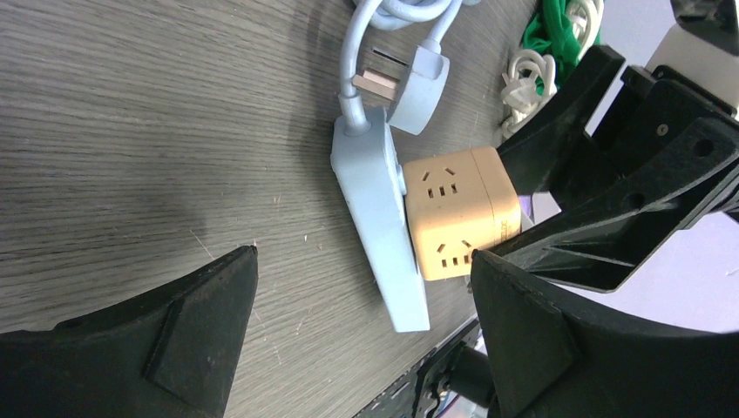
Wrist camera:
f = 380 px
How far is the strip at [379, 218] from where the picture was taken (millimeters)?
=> The strip at [379, 218] sits about 200 millimeters away.
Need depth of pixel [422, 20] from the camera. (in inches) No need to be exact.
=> Close to 7 inches.
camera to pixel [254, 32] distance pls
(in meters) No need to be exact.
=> The camera is 0.15 meters from pixel [254, 32].
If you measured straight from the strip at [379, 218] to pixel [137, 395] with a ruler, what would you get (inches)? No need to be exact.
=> It comes to 6 inches.
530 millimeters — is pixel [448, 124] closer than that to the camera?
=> yes
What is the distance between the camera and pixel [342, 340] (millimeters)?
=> I'd say 269 millimeters.
